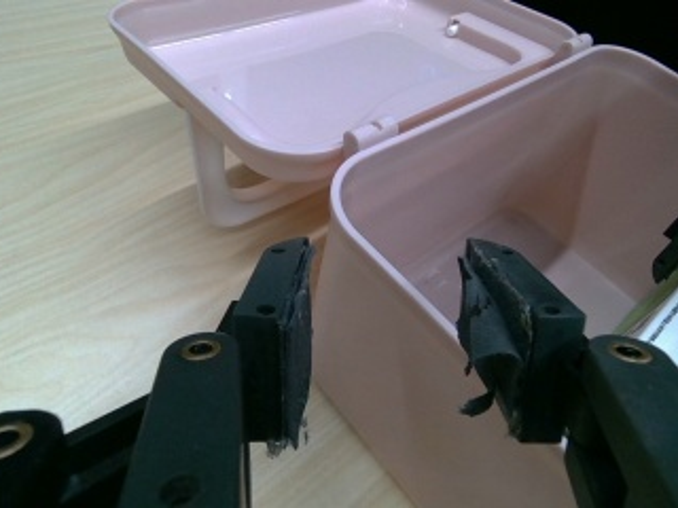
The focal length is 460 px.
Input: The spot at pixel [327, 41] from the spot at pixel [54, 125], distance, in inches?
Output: roughly 7.6 in
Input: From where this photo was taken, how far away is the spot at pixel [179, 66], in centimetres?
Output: It's about 23.4 cm away.
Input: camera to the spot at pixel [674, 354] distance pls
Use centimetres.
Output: Estimated at 16.7 cm.
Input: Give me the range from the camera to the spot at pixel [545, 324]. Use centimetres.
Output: Looks like 7.4 cm.
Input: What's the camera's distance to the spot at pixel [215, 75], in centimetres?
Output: It's 23.4 cm away.
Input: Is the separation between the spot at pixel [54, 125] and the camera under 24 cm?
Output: nope
